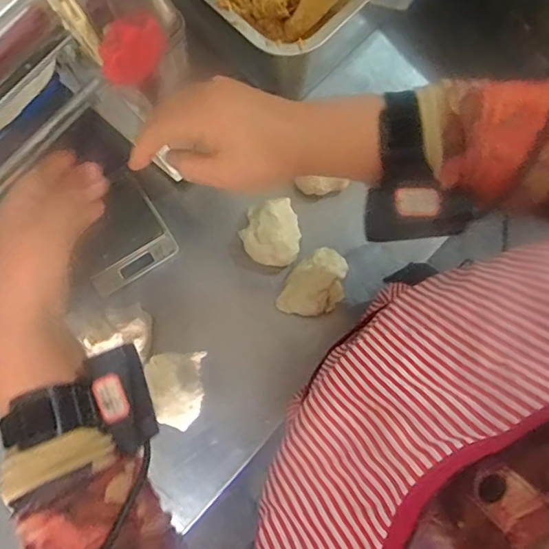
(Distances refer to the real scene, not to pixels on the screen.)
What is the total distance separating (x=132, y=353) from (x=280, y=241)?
0.25 meters

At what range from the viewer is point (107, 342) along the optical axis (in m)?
0.54

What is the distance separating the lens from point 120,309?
0.57 meters

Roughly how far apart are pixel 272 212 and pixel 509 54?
0.35m

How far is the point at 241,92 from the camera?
34.5cm

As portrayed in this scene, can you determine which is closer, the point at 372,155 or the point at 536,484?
the point at 536,484

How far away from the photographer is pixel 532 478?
0.712 feet

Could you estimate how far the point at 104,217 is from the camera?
0.59m

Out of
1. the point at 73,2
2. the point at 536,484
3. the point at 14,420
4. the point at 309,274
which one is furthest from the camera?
the point at 309,274

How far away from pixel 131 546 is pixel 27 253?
205 mm

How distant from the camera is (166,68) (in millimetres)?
423

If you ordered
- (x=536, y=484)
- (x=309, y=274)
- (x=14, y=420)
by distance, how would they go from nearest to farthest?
1. (x=536, y=484)
2. (x=14, y=420)
3. (x=309, y=274)

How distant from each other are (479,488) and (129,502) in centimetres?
22.9

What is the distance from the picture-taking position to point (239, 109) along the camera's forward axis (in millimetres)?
334

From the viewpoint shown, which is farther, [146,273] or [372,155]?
[146,273]

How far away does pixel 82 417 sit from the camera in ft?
1.15

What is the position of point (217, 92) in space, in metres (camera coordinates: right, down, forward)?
(-0.037, -0.118, 0.335)

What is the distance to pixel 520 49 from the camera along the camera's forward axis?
60.4 centimetres

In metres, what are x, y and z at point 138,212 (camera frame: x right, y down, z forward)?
(-0.158, -0.071, 0.597)

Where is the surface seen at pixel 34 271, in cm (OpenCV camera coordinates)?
(-16.4, -0.2, 35.1)

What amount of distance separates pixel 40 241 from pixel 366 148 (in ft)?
0.76

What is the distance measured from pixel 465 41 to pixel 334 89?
17.1cm

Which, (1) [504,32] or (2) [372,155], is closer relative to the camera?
(2) [372,155]
